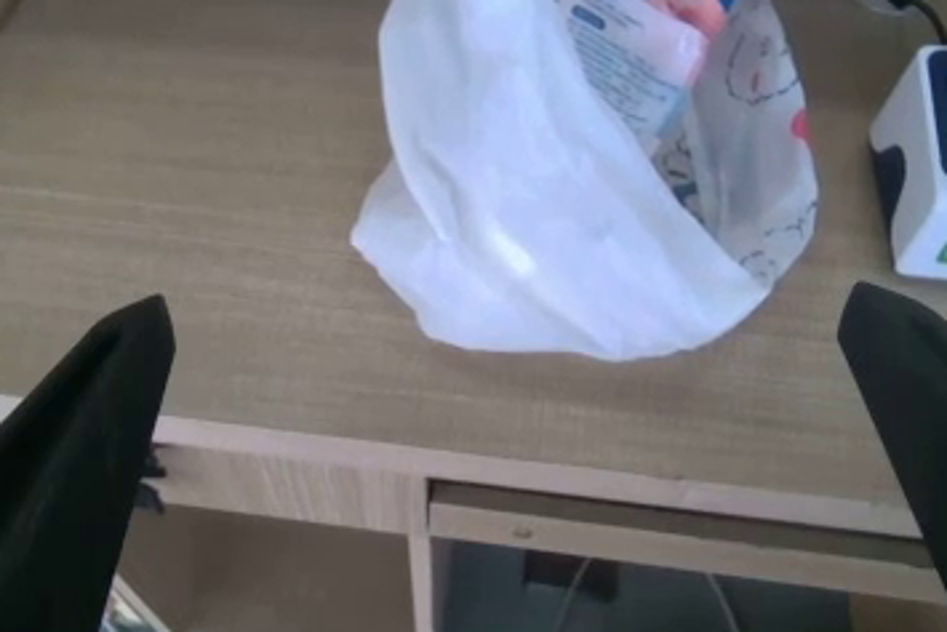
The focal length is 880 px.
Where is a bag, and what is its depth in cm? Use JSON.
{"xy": [532, 236], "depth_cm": 37.8}
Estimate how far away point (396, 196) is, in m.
0.41
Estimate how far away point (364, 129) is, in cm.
50.8
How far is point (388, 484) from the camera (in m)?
0.47
